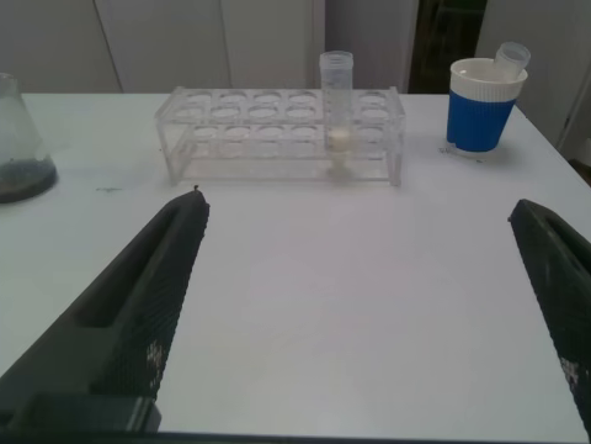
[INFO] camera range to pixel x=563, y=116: 1440 mm
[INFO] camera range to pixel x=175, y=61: 1373 mm
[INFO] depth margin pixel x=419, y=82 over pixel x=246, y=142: 2045 mm
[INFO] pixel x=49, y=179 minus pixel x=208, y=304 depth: 131 mm
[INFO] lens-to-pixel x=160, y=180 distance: 436 mm
